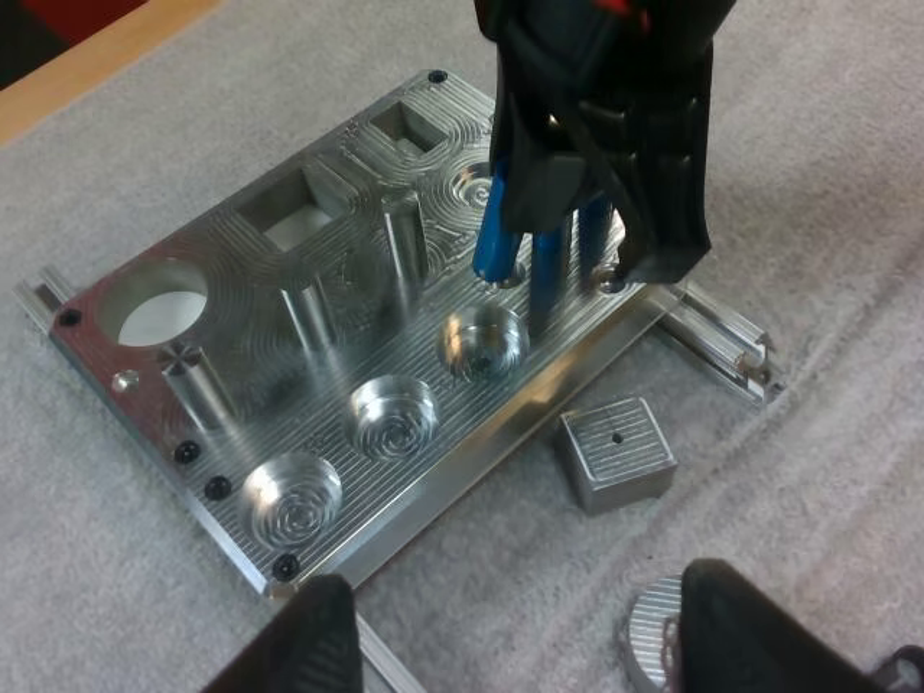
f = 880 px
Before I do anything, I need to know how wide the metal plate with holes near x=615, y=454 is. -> 4.5 cm.
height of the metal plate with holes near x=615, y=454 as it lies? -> 2.9 cm.
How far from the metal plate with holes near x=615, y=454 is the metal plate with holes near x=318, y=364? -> 13.4 cm.
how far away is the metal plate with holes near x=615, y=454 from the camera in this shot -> 38.0 cm.
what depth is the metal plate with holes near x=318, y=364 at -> 37.9 cm.
